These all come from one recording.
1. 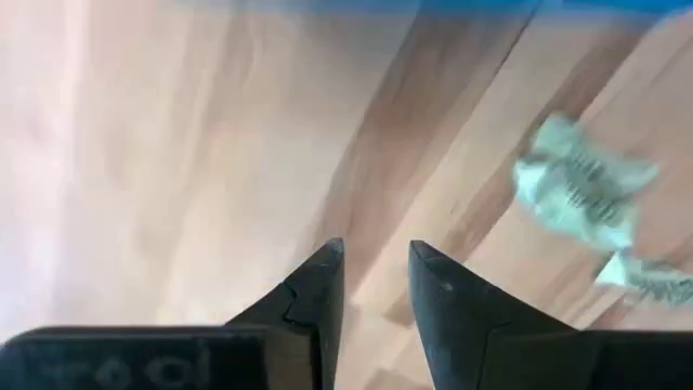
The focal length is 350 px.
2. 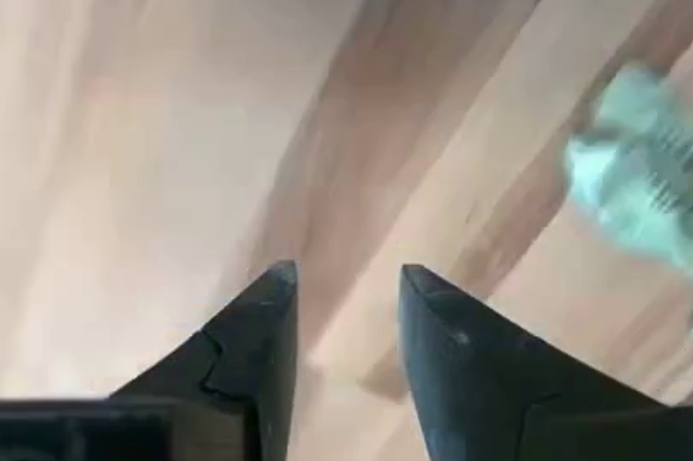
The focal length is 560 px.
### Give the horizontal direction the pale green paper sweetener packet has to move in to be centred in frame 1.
left

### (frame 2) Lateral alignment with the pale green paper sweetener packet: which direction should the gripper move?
right

